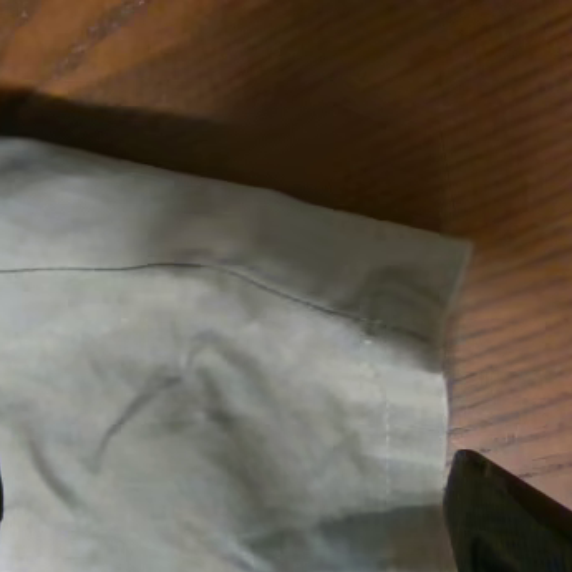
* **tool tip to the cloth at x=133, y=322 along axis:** 7.7 cm
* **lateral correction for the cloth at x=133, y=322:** left by 2.8 cm
